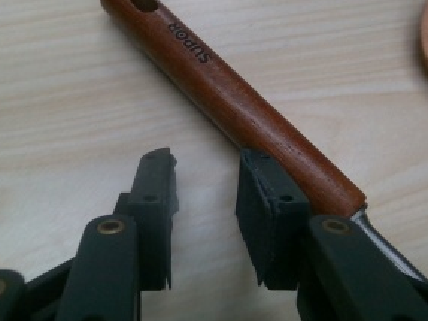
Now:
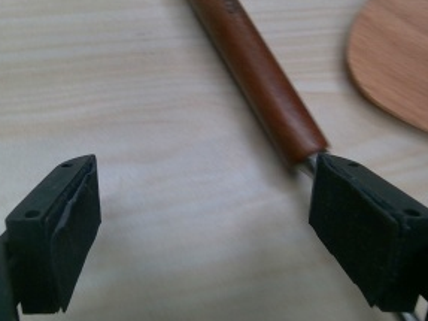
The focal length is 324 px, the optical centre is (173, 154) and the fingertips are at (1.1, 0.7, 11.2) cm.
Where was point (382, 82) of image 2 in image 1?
out of view
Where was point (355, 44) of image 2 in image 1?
out of view
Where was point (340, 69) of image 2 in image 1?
[415, 64]
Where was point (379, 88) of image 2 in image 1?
out of view
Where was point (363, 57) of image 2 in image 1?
out of view
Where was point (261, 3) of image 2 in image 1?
[314, 3]
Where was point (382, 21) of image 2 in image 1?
out of view
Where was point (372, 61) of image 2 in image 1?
out of view
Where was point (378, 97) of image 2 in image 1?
out of view
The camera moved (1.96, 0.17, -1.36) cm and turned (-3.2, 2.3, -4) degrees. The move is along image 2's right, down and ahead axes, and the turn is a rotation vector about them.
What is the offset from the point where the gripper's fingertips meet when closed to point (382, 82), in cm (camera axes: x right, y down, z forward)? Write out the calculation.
In image 1: out of view, so can't triangulate
Estimated depth ≈ 13.9 cm
Right of the camera = (x - centre x) · depth / focal length = (382 - 173) · 13.9 / 324 = 9.0 cm
Down from the camera = (y - centre y) · depth / focal length = (82 - 154) · 13.9 / 324 = -3.1 cm
From the fingertips = (right, down, depth) - fingertips = (9.0, -3.1, 13.9) - (1.1, 0.7, 11.2) = (7.9, -3.8, 2.7) cm
Between the fingers? no
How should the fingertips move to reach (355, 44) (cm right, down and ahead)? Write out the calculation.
In image 1: out of view, so can't triangulate
Estimated depth ≈ 14.4 cm
Right of the camera ≈ 8.2 cm
Down from the camera ≈ -5.0 cm
From the fingertips = (right, down, depth) - fingertips = (8.2, -5.0, 14.4) - (1.1, 0.7, 11.2) = (7.1, -5.7, 3.2) cm
Between the fingers? no
